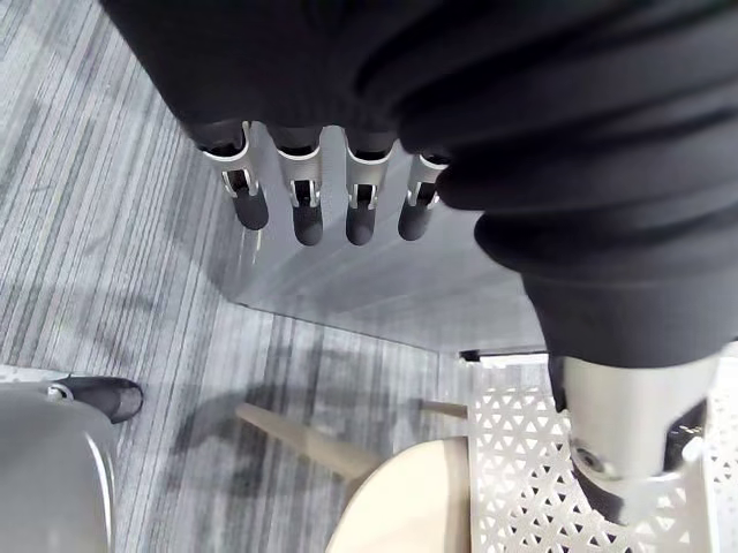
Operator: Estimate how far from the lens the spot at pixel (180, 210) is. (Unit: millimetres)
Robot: 577
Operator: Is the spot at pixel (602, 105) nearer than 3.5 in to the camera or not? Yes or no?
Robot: yes
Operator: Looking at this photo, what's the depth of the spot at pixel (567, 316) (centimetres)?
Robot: 6.5
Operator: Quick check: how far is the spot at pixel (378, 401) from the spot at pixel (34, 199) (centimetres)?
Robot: 64.5
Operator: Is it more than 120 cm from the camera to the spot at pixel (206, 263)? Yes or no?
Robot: no
